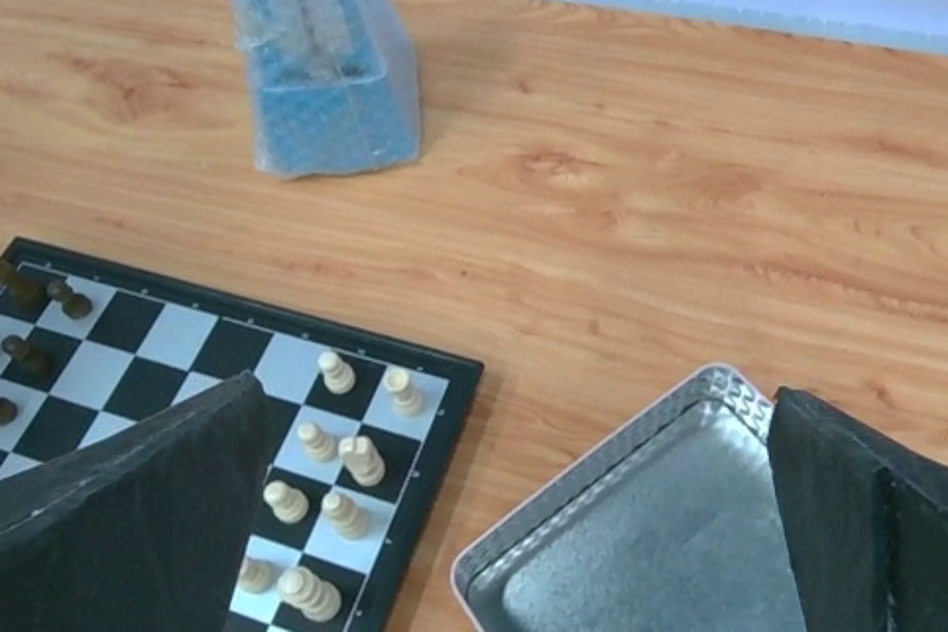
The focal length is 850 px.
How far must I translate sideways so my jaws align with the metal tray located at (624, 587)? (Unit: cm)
4.2 centimetres to the right
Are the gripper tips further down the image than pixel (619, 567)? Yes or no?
no
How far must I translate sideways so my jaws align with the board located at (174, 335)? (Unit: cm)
21.0 centimetres to the left
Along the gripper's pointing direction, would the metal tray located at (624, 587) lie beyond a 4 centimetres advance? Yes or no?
yes
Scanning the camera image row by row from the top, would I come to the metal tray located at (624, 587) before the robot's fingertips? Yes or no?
no
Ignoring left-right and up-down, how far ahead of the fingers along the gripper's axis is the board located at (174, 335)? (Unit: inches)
~8.2 inches
